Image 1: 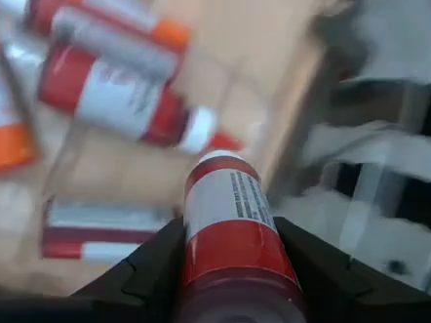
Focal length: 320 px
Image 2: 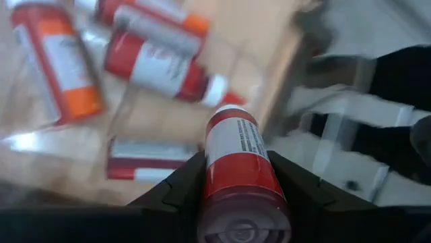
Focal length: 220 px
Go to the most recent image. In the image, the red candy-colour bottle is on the left.
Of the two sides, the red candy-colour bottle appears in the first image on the left.
